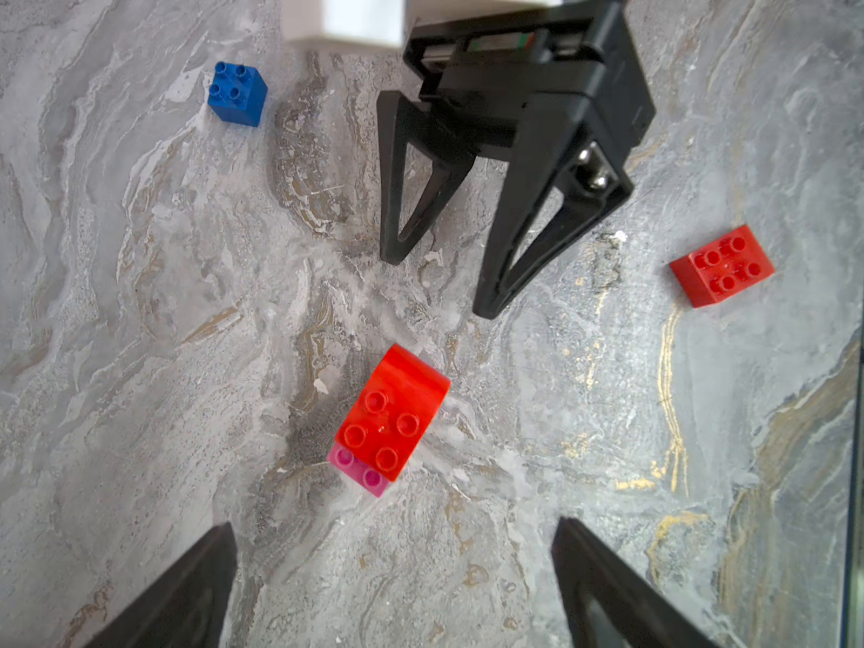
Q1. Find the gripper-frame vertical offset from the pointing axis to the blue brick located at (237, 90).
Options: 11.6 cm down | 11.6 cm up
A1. 11.6 cm up

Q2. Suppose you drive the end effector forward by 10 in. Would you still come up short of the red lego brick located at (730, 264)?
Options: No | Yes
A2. No

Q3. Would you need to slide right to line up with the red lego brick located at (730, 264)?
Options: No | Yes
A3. Yes

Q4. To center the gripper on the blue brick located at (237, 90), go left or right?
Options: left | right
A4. left

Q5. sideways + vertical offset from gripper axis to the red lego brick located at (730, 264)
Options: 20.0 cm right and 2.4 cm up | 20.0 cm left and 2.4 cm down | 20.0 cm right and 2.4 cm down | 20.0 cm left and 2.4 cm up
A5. 20.0 cm right and 2.4 cm up

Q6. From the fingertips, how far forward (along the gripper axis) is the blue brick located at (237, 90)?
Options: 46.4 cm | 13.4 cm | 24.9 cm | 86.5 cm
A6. 24.9 cm

